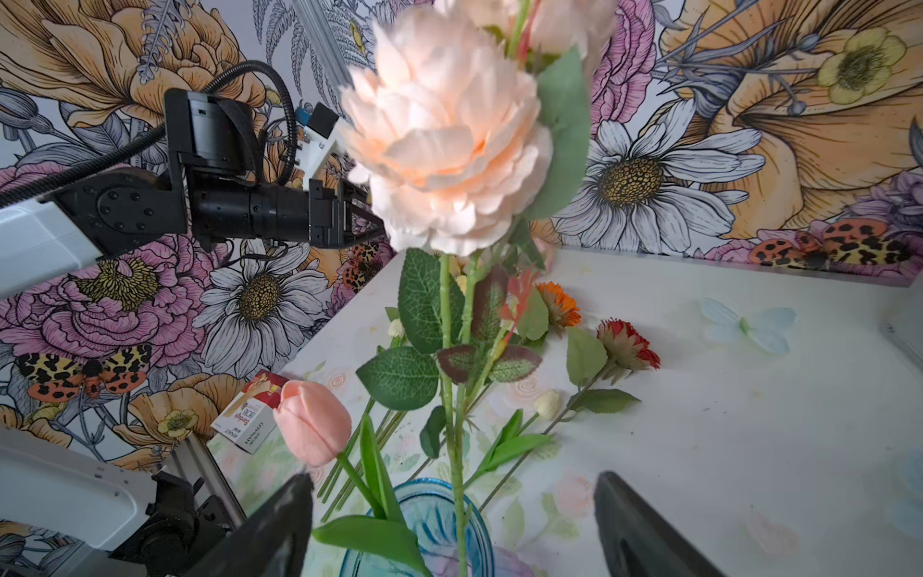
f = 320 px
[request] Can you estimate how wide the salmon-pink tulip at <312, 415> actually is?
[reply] 4.3 cm
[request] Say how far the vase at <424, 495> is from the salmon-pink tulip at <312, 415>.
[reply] 10.3 cm
